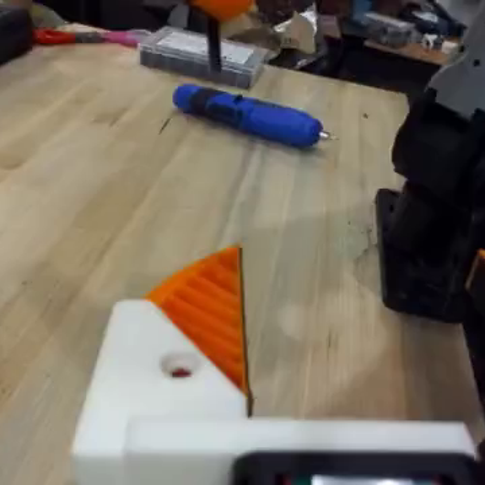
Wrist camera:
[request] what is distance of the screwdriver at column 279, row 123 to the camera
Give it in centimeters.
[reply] 62.7 cm
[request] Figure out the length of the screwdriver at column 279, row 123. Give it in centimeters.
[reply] 22.0 cm
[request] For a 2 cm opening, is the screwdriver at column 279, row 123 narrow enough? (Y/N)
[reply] N
